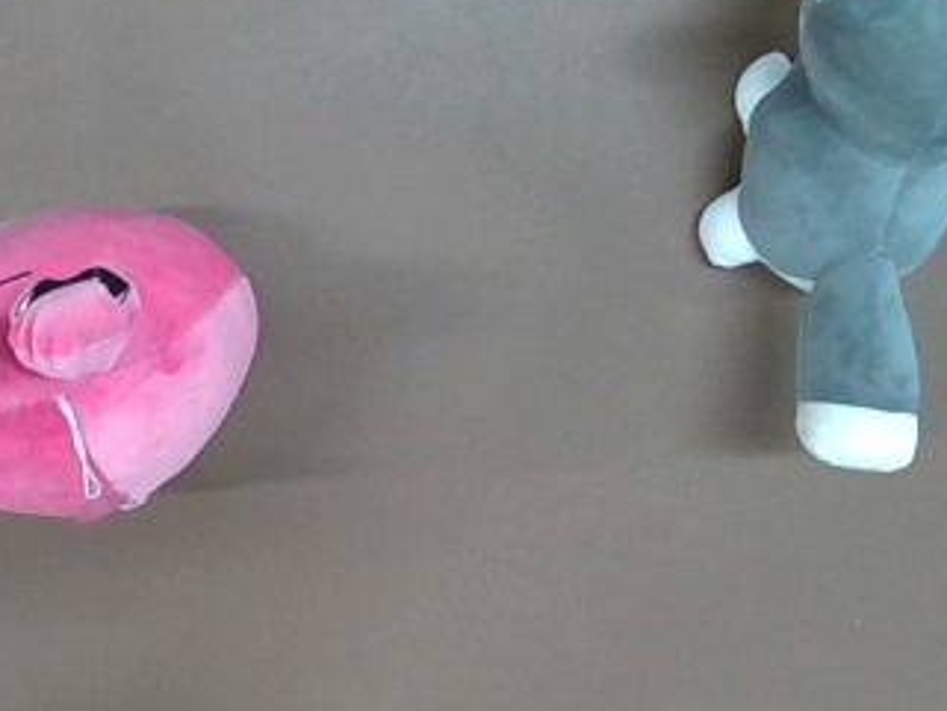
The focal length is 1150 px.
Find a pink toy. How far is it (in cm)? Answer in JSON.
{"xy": [66, 358], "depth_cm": 44.4}
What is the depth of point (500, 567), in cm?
65.1
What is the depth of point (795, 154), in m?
0.533
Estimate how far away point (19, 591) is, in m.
0.662
